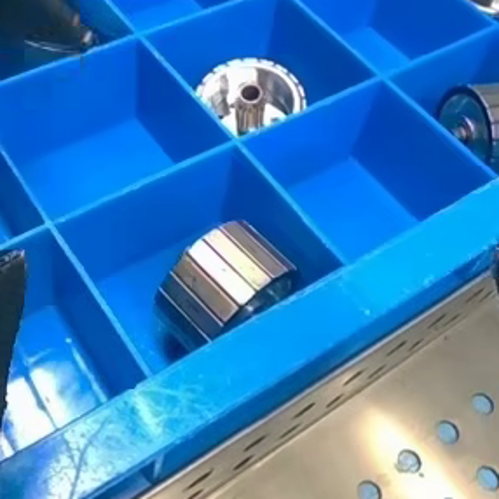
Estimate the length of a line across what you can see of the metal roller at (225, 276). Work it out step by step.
True size ≈ 3.4 cm
Edge pixels: (160, 314), (275, 249)
Size in pixels = √((275 − 160)² + (314 − 249)²) = 132 px
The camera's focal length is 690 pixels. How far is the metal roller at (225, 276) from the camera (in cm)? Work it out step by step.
Distance = focal length × true size ÷ size in pixels = 690 × 3.4 ÷ 132 = 17.8 cm
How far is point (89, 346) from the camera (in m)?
0.184
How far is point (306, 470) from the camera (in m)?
0.181
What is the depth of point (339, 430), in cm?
18.8
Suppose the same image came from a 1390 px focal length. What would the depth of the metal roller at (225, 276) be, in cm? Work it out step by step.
Distance = focal length × true size ÷ size in pixels = 1390 × 3.4 ÷ 132 = 35.8 cm
